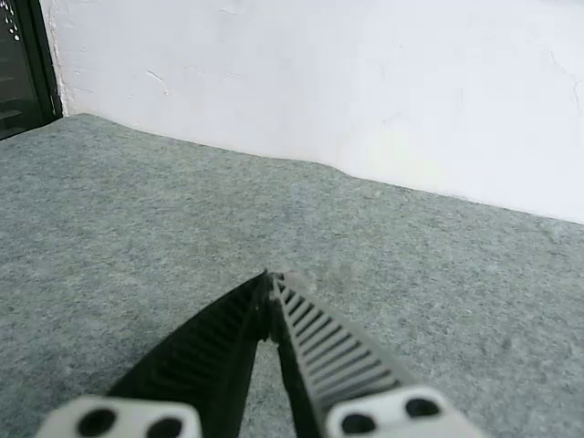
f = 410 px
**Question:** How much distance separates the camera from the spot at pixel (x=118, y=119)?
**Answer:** 51 cm

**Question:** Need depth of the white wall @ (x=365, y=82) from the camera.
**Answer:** 41 cm

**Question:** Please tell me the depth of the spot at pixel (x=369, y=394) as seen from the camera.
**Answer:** 8 cm

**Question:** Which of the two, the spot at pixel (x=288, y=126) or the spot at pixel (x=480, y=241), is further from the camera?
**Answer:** the spot at pixel (x=288, y=126)

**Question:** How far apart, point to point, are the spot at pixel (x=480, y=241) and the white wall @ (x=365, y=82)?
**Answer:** 19 cm

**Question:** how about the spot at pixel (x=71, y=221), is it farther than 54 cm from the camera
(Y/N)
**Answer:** N

